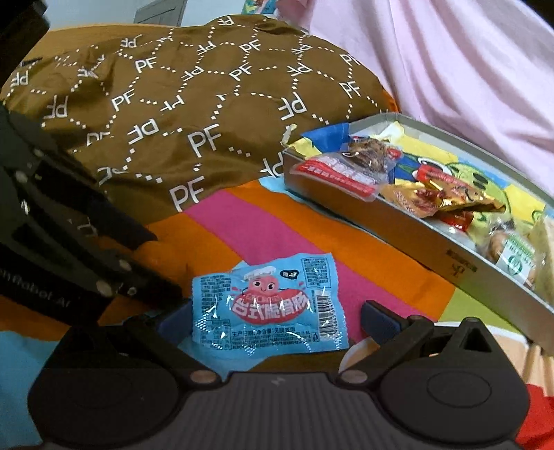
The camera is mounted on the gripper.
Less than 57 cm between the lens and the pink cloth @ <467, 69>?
yes
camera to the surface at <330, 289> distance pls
14.8 cm
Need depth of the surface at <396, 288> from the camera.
15.1 cm
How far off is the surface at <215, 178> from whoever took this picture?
22.1 cm
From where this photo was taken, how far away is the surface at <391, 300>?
14.7 cm
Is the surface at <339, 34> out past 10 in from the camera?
yes
